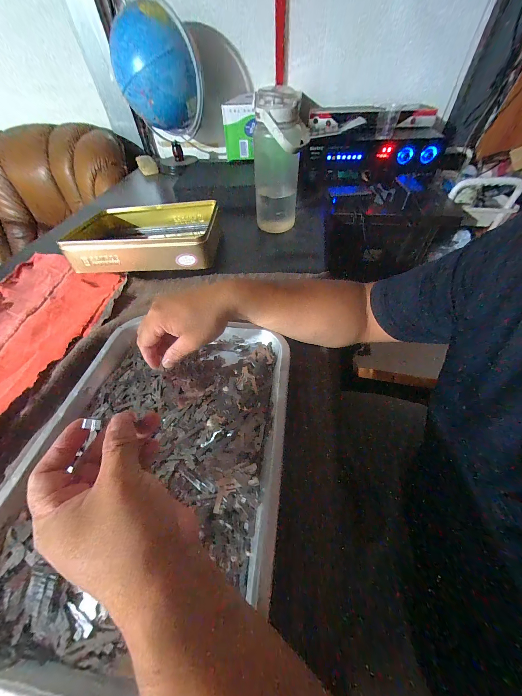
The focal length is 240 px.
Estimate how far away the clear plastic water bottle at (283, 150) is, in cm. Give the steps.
Opposite edges: (280, 85), (280, 233)
True size ≈ 33.5 cm
Apparent size = 233 - 85 = 148 px
Distance = focal length × true size / apparent size = 240 × 33.5 / 148 = 54.3 cm
